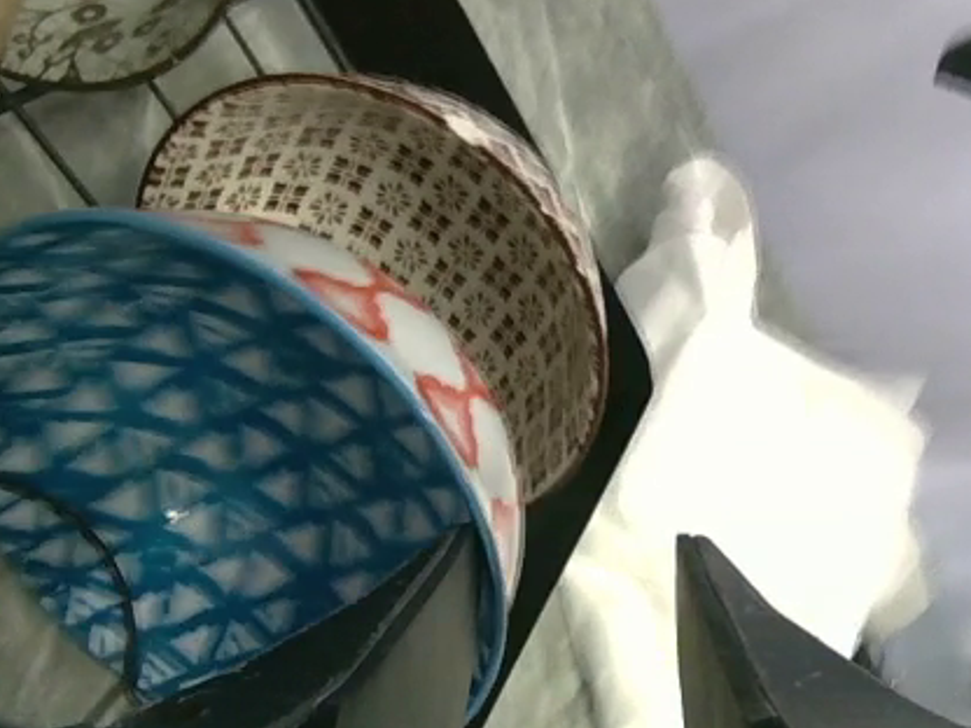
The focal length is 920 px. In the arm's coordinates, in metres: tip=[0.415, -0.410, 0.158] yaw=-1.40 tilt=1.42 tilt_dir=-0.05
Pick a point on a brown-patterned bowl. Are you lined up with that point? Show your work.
Brown-patterned bowl: at (432, 227)
Spot straight below the gripper: (287, 610)
Error right in the image ≈ -0.008 m, after correcting for the viewing angle (in raw pixels, the point is right of the landing spot)
Error up in the image ≈ 0.076 m
Image right, in the arm's axes = (cos(yaw), sin(yaw)) = (cos(-1.40), sin(-1.40)) = (0.170, -0.985)
Image up, in the arm's axes = (-sin(yaw), cos(yaw)) = (0.985, 0.170)
Move = error right × image right + error up × image up = -0.008 × (0.170, -0.985) + 0.076 × (0.985, 0.170) = (0.073, 0.021) m
New position = tip + move = (0.415, -0.410) + (0.073, 0.021) = (0.488, -0.389) m
Distance to move = √(0.073² + 0.021²) = 0.076 m
Lined up (within 0.02 m)? 0.076 ≥ 0.02, so no
